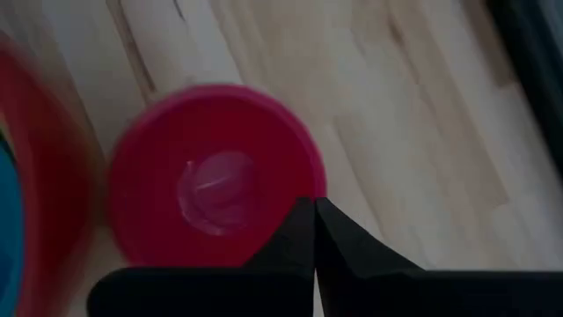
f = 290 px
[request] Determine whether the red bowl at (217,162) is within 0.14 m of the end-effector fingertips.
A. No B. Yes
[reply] B.
